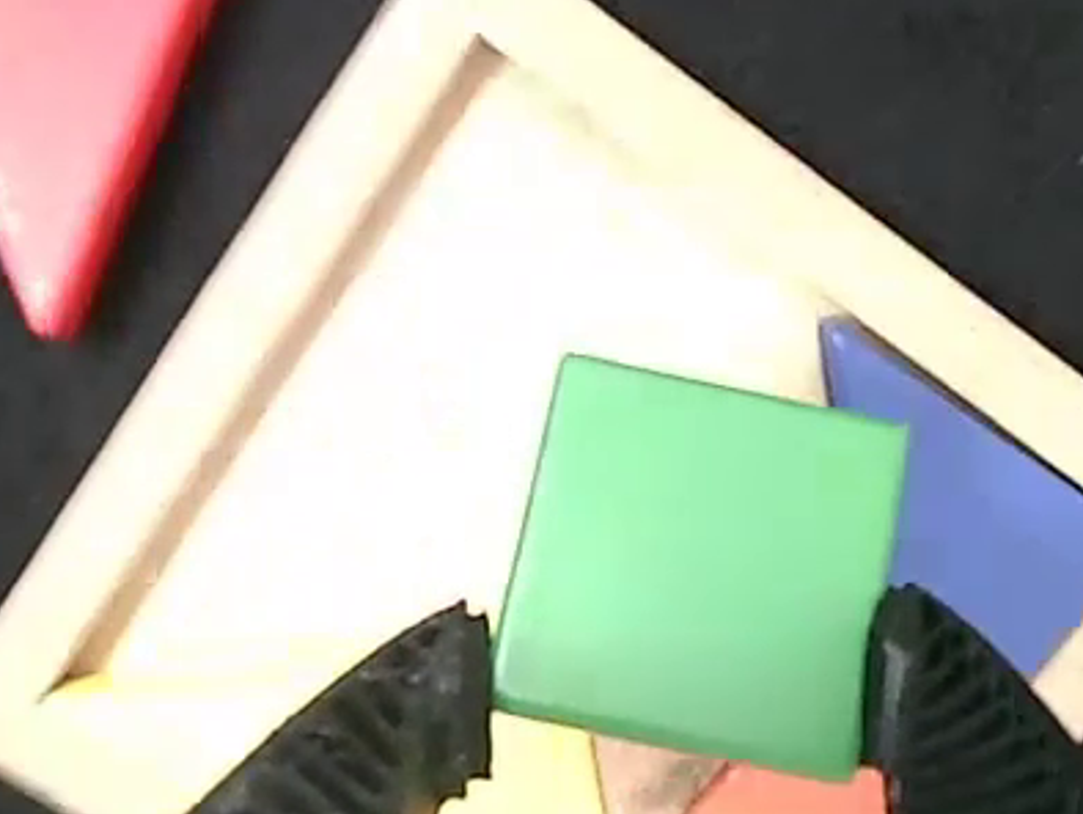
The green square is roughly 4 centimetres across.
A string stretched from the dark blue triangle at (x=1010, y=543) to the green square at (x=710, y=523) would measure 5 centimetres.
